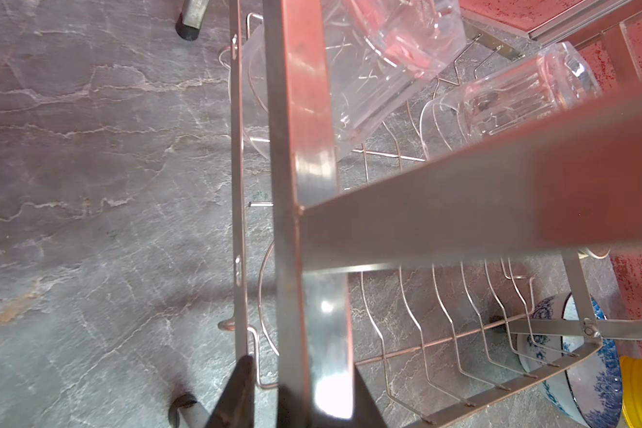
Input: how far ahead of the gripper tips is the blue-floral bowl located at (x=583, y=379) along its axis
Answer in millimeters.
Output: 140 mm.
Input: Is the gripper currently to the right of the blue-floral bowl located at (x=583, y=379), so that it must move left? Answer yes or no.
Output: No.
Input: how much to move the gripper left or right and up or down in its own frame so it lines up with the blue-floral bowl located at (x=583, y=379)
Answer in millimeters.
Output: 283 mm right / 213 mm down.
